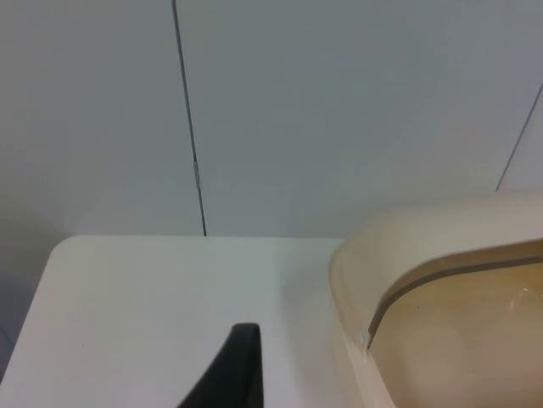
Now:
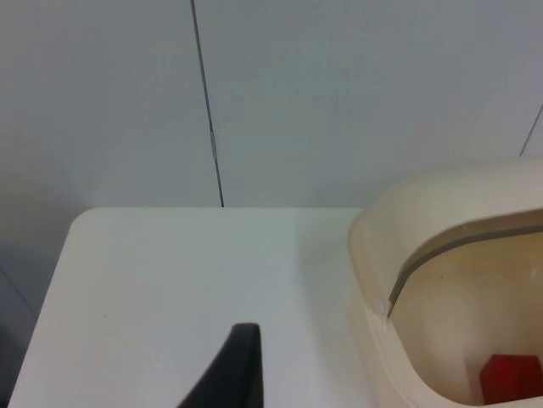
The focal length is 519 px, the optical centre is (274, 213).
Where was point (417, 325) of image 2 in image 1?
[397, 357]
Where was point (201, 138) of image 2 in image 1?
[185, 168]
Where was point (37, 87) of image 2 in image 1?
[22, 115]
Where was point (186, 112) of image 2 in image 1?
[170, 142]
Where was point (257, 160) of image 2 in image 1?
[240, 190]
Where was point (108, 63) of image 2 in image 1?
[94, 92]
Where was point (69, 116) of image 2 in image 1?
[53, 144]
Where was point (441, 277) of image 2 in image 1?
[421, 309]
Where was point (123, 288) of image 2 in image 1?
[101, 317]
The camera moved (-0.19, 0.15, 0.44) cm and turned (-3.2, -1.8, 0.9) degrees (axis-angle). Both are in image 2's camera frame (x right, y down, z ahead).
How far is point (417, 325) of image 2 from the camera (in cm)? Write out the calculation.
Same point in image 1: (397, 357)
Lens distortion: small
Without the rotation = (397, 357) rotated by (3.2, 1.8, -0.9) degrees = (415, 325)
Shift in x = 415 - 417 = -2 px, too small to triangulate
Depth ≈ 62.3 cm
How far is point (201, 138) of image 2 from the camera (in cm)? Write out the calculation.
Same point in image 1: (185, 168)
Lens distortion: small
Without the rotation = (185, 168) rotated by (3.2, 1.8, -0.9) degrees = (200, 140)
Shift in y = 140 - 138 = 2 px, too small to triangulate
Depth ≈ 66.3 cm
